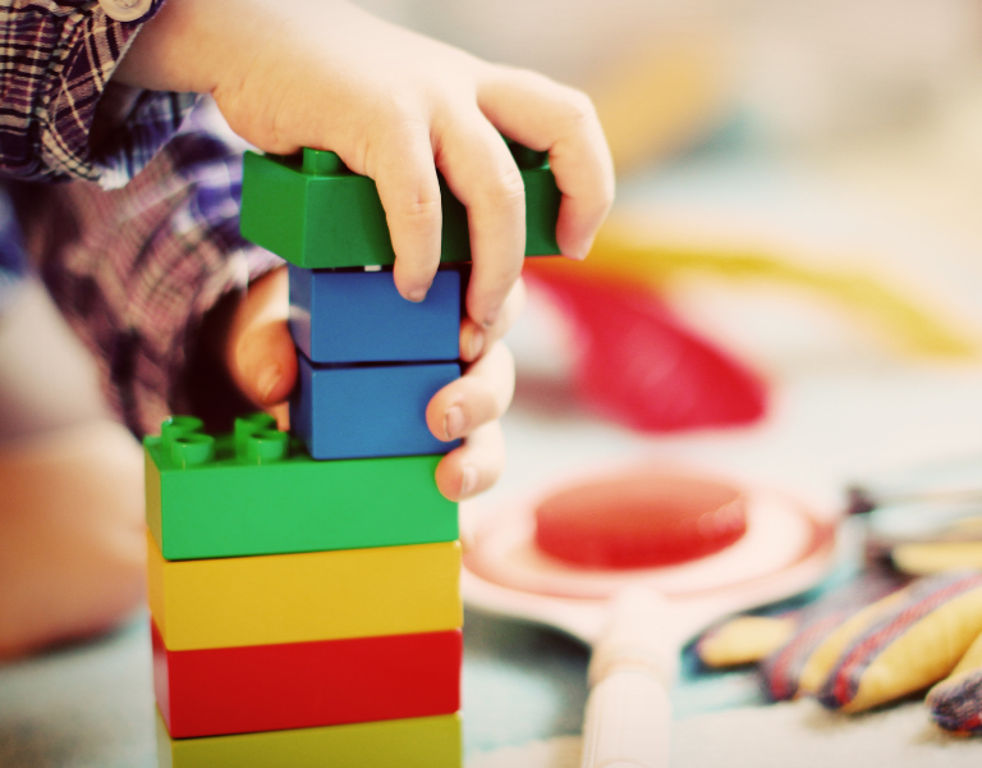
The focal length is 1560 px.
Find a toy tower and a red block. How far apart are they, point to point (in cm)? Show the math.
Toy tower: at (324, 504), depth ~ 32.3 cm
Red block: at (304, 684), depth ~ 32.8 cm
Gap across the image ~ 3.8 cm
Depth gap = 32.8 - 32.3 = 0.5 cm
Total distance = sqrt(gap across the image**2 + depth gap**2) = sqrt(3.8**2 + 0.5**2) = 3.8 cm
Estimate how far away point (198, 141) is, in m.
0.455
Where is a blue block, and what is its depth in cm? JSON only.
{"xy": [372, 318], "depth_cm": 31.8}
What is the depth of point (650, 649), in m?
0.368
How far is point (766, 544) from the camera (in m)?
0.453
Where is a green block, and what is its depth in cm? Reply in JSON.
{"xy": [356, 214], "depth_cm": 30.8}
